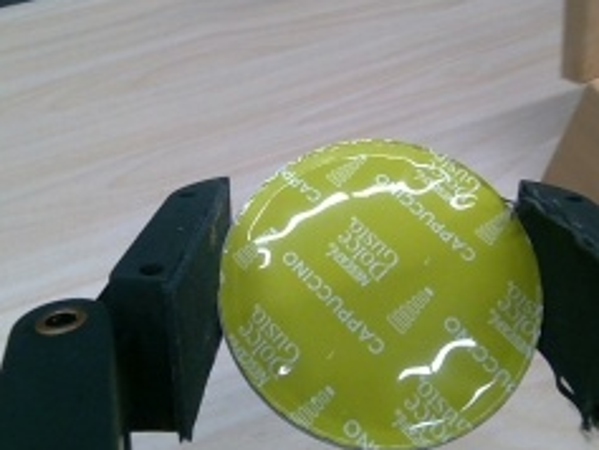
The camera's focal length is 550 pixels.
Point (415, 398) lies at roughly 0.082 metres from the camera.
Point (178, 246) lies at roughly 0.079 metres from the camera.
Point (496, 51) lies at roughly 0.317 metres from the camera.
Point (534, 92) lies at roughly 0.296 metres from the camera.
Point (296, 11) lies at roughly 0.349 metres from the camera.
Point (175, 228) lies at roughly 0.084 metres from the camera.
